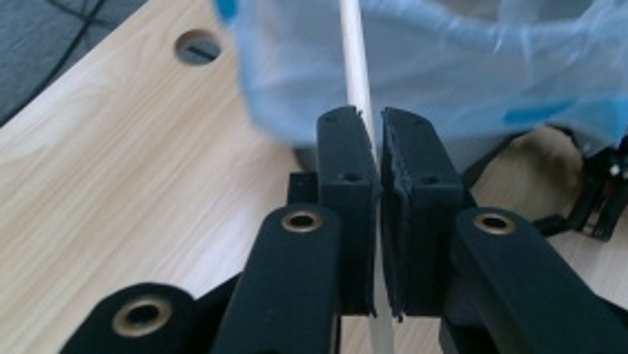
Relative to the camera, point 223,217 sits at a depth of 43 cm.
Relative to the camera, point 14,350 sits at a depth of 38 cm.
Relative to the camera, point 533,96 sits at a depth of 20 cm.
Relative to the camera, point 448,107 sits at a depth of 22 cm.
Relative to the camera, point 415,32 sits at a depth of 19 cm.
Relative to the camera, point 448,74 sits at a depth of 20 cm.
